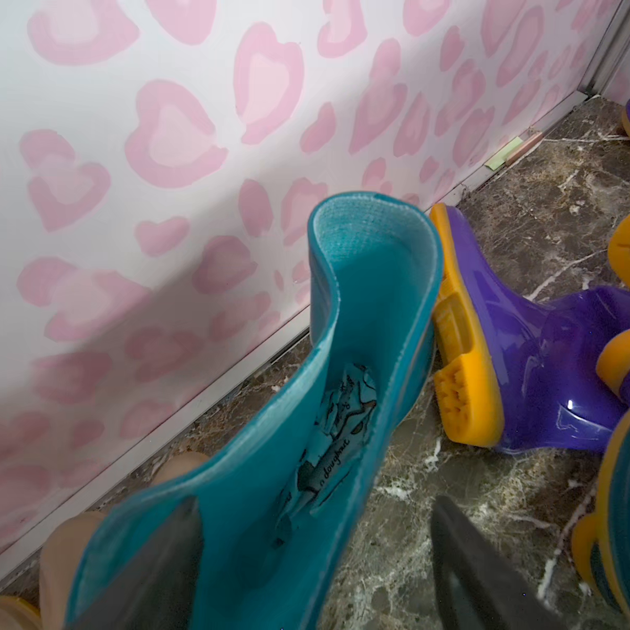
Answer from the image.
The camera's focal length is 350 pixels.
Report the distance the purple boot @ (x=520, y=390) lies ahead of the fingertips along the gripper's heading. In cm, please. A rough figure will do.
18 centimeters.

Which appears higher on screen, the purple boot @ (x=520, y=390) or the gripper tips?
The purple boot @ (x=520, y=390).

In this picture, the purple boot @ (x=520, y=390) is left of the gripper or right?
Right.

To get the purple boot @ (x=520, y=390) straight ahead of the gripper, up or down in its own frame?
Down.

